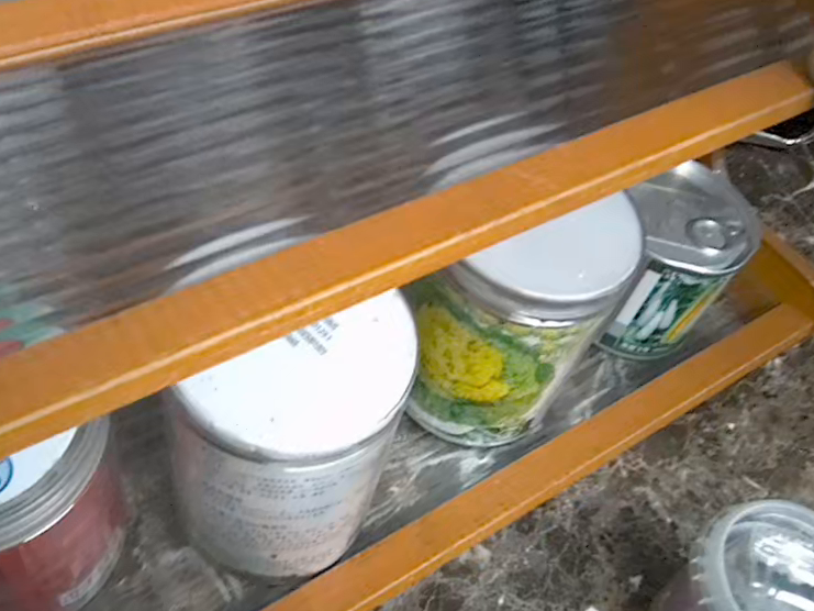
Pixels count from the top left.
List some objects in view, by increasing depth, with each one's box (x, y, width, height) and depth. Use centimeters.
white lidded can: [164, 291, 253, 287], 21.7 cm
silver tin can: [599, 162, 163, 197], 34.6 cm

